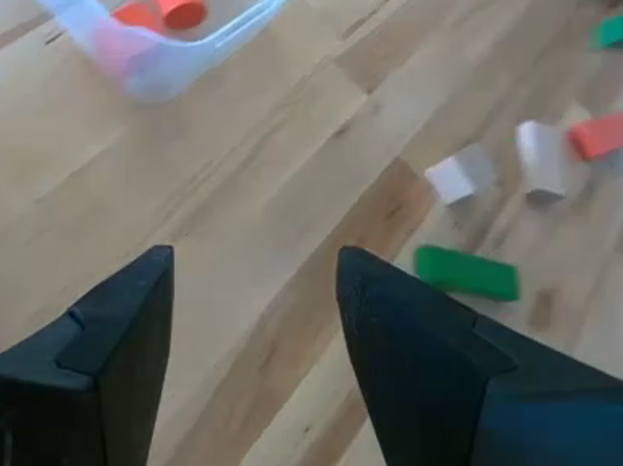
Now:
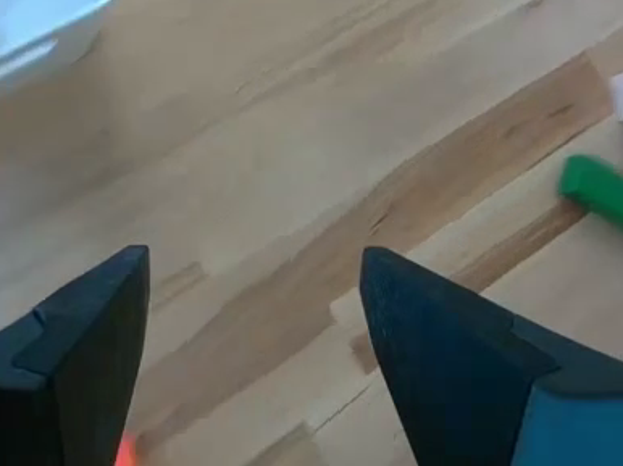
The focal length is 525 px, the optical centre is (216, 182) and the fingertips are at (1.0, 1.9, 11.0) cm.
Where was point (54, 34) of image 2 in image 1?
out of view
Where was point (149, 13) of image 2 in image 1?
out of view
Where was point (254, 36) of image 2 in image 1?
[102, 230]
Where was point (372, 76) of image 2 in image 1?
[222, 230]
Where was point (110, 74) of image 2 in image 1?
out of view
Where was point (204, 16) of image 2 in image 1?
[50, 229]
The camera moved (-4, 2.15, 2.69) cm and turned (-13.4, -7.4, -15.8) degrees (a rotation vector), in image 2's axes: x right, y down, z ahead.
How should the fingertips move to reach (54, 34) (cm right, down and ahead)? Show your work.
Match in image 1: out of view, so can't triangulate
Estimated depth ≈ 17.9 cm
Right of the camera = (x − centre x) × depth ÷ focal length = (54 − 216) × 17.9 ÷ 525 = -5.5 cm
Down from the camera = (y − centre y) × depth ÷ focal length = (34 − 182) × 17.9 ÷ 525 = -5.0 cm
From the fingertips = (right, down, depth) − fingertips = (-5.5, -5.0, 17.9) − (1.0, 1.9, 11.0) = (-6.5, -6.9, 6.9) cm
Would the fingertips close on that exact spot? no
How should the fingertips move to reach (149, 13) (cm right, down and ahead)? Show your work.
Match in image 1: out of view, so can't triangulate
Estimated depth ≈ 25.8 cm
Right of the camera = (x − centre x) × depth ÷ focal length = (149 − 216) × 25.8 ÷ 525 = -3.3 cm
Down from the camera = (y − centre y) × depth ÷ focal length = (13 − 182) × 25.8 ÷ 525 = -8.3 cm
From the fingertips = (right, down, depth) − fingertips = (-3.3, -8.3, 25.8) − (1.0, 1.9, 11.0) = (-4.3, -10.2, 14.8) cm
Would the fingertips close on that exact spot? no
